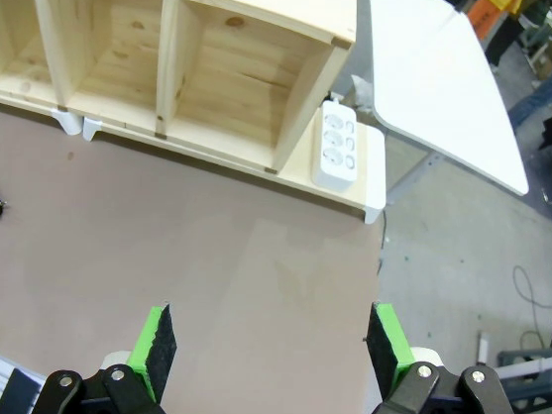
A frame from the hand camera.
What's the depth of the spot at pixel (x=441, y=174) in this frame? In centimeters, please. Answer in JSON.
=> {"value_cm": 221.7}
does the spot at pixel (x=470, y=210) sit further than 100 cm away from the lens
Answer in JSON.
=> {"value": true}
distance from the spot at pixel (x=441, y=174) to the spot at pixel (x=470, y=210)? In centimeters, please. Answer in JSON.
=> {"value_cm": 31.2}
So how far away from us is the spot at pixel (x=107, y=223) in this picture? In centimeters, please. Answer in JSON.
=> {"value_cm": 52.6}
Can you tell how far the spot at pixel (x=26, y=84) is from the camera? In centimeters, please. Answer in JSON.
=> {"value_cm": 51.2}
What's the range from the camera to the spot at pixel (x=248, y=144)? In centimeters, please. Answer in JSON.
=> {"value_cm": 59.0}
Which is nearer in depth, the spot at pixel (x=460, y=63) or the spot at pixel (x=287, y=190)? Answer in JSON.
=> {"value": "spot at pixel (x=287, y=190)"}
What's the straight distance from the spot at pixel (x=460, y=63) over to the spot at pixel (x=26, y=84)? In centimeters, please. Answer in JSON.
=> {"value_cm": 138.6}
